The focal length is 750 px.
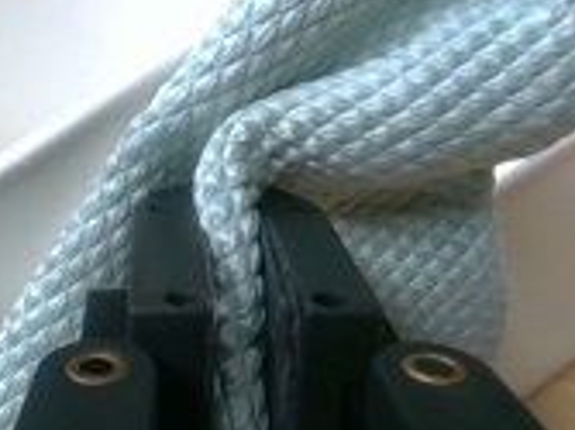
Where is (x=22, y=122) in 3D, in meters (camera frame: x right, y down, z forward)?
(-0.116, -0.041, 0.315)

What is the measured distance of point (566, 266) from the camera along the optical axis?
0.612 ft

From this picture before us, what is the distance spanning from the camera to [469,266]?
0.405ft

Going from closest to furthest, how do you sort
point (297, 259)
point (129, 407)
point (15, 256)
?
point (129, 407) → point (297, 259) → point (15, 256)

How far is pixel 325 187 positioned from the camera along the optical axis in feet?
0.351

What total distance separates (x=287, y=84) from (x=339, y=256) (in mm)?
27

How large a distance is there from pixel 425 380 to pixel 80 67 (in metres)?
0.292

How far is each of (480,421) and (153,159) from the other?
0.167ft

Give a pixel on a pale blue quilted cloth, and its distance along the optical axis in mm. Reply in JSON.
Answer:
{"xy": [380, 101], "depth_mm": 99}

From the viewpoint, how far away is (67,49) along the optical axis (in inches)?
12.89

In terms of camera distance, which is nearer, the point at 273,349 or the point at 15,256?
the point at 273,349

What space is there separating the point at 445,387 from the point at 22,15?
295 mm

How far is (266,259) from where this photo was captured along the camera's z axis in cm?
9.1

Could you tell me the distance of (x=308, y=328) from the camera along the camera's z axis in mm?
75

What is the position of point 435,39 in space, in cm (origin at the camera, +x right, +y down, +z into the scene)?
(1.8, -2.3, 10.1)

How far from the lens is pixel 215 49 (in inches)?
3.74

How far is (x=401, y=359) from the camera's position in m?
0.074
